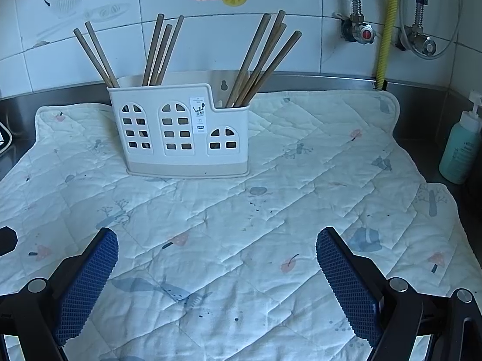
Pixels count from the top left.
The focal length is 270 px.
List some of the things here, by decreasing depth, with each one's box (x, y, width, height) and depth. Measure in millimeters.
- metal valve: [342, 15, 33, 29], 364 mm
- metal valve: [397, 27, 40, 31], 325 mm
- wooden chopstick: [235, 23, 52, 84], 262 mm

